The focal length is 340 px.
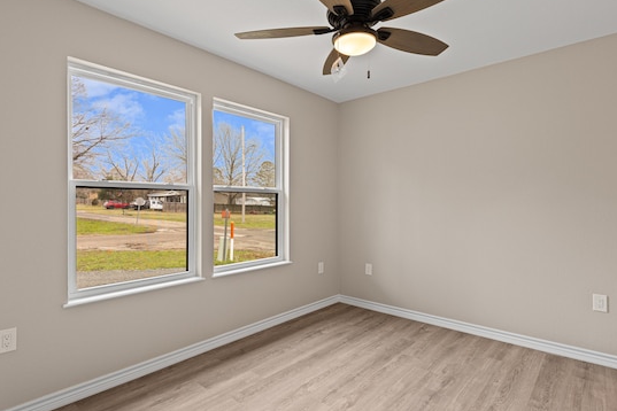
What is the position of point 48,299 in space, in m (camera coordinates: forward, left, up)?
(2.11, 1.58, -0.57)

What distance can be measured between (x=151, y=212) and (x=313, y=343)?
177 cm

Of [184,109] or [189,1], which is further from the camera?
[184,109]

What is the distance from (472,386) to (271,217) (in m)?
2.36

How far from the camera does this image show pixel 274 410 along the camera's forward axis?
2.06m

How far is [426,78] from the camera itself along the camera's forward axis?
11.4ft

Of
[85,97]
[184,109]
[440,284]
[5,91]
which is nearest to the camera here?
[5,91]

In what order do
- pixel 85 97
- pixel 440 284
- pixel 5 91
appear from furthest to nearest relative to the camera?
pixel 440 284 → pixel 85 97 → pixel 5 91

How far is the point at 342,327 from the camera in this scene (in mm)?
3412

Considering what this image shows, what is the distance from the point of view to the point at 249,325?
10.6 ft

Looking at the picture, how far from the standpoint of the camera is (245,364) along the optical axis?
8.68ft

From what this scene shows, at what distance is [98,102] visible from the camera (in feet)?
7.92

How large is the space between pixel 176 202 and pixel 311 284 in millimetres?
1852

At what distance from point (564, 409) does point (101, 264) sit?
3.17 m

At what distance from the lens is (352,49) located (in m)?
1.88

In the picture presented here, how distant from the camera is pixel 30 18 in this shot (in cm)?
206

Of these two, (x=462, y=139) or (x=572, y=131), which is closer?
(x=572, y=131)

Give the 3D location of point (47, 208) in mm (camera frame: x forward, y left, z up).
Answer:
(2117, 1586, -19)

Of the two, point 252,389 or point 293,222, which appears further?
point 293,222

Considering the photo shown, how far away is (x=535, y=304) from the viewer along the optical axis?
2.89 meters

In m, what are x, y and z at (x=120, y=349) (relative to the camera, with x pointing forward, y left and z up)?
(2.40, 1.31, -1.01)

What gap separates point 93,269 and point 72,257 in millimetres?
177

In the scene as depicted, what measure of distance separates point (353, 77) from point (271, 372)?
9.21 feet
